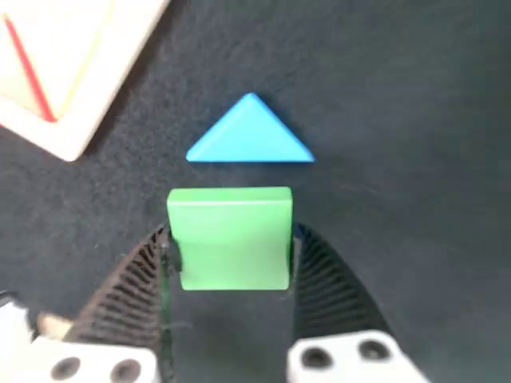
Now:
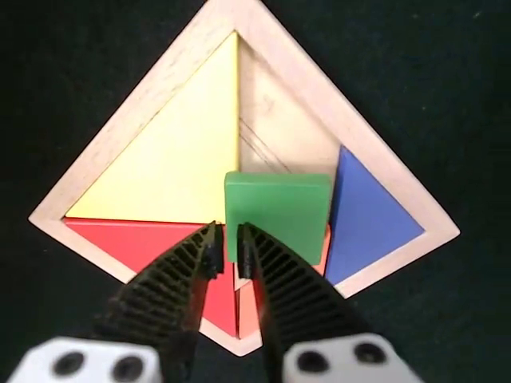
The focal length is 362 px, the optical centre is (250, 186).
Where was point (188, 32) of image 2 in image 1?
out of view
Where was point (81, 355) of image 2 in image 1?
on the gripper
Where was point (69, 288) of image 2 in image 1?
out of view
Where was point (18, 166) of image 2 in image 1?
out of view
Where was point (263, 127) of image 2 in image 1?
out of view
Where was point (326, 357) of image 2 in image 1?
on the gripper
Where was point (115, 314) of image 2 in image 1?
on the gripper
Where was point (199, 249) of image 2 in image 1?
on the gripper
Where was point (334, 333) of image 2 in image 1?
on the gripper
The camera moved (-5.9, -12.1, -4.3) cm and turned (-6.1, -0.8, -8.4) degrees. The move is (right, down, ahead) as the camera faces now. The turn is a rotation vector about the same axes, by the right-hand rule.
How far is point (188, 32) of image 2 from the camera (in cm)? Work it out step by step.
Match in image 1: out of view, so can't triangulate
Depth by eye: about 10.8 cm
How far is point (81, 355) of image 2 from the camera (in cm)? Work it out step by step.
Match in image 1: it moves with the camera, so can't triangulate
Depth by eye: about 7.4 cm
